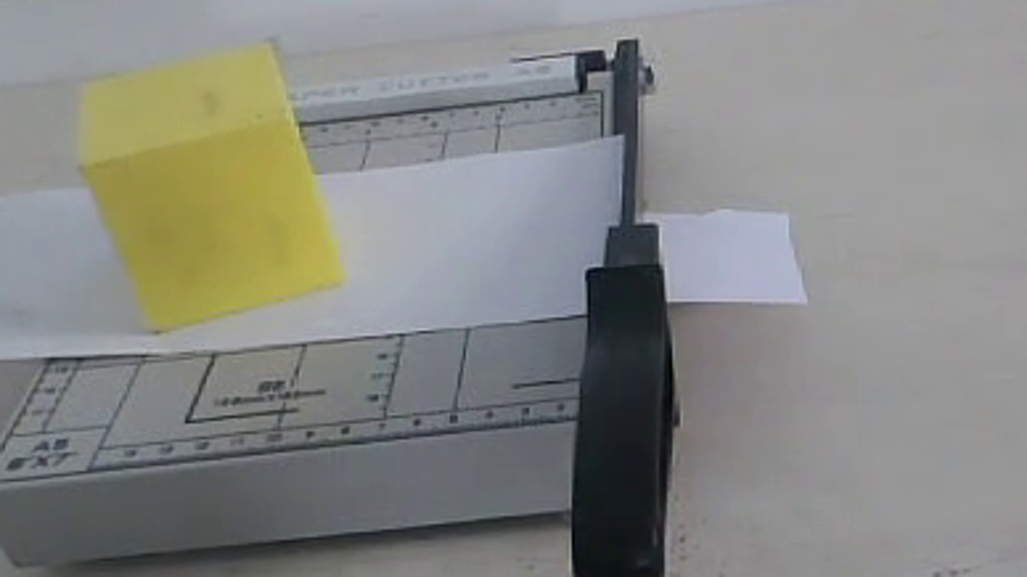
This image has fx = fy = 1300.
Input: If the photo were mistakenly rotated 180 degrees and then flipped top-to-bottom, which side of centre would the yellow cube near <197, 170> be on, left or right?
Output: Right
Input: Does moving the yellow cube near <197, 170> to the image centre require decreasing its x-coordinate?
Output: No
